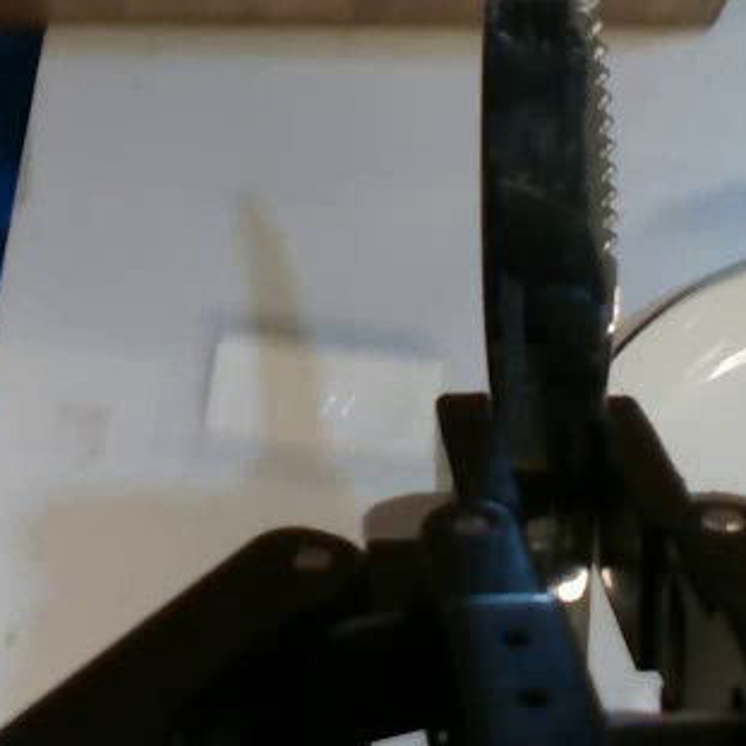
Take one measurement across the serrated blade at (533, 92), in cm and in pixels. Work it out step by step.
Actual size ≈ 1.5 cm
Endpoints: (483, 92), (605, 92)
Apparent size = 605 − 483 = 122 px
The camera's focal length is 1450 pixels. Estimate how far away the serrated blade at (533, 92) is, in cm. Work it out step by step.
Depth = focal length × actual size ÷ apparent size = 1450 × 1.5 ÷ 122 = 17.8 cm
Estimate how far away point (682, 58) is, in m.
0.458
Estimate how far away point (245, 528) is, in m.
0.468
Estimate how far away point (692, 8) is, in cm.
43.0
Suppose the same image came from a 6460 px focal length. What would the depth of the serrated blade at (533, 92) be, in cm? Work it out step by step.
Depth = focal length × actual size ÷ apparent size = 6460 × 1.5 ÷ 122 = 79.4 cm
